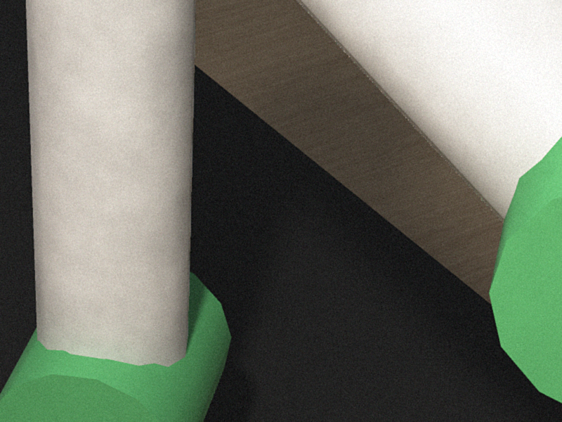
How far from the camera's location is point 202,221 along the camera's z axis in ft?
4.44

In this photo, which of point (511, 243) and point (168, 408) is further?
point (168, 408)

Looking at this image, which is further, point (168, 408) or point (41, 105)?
point (168, 408)

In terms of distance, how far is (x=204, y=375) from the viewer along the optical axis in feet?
3.24

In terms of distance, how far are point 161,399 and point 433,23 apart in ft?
1.09

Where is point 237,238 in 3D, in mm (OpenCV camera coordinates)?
(-31, 20, 1333)

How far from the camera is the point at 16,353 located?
4.006ft

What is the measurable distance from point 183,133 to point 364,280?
0.42 metres

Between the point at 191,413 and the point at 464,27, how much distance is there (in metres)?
0.36

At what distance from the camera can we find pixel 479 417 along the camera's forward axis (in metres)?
1.16

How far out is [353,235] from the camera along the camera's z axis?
1.33 metres

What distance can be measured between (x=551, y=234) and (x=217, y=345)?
0.41 meters

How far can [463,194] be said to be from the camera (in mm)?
2520

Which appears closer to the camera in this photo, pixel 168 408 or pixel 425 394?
pixel 168 408

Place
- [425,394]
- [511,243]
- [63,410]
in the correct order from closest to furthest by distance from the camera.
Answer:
[511,243] → [63,410] → [425,394]

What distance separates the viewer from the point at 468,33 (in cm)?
66.9

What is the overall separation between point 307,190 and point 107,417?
0.48 meters

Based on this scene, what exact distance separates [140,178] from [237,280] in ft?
1.36

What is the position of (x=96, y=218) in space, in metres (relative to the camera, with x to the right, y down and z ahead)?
(-0.089, 0.004, 0.890)

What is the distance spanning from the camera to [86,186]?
88.1cm

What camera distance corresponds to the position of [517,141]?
26.02 inches

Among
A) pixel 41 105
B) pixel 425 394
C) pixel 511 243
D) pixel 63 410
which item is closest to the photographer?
pixel 511 243

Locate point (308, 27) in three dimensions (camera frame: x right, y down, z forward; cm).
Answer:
(4.5, -29.5, 294.5)
